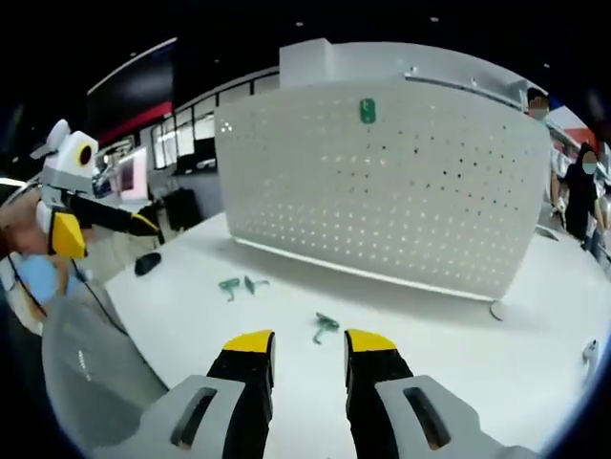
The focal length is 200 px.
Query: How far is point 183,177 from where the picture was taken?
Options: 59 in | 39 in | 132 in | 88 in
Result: 88 in
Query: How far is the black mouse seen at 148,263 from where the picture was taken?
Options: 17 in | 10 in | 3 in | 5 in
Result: 17 in
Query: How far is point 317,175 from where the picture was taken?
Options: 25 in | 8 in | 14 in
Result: 14 in
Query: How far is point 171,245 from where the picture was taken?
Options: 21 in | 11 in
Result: 21 in
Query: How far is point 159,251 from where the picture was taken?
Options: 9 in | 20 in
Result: 20 in
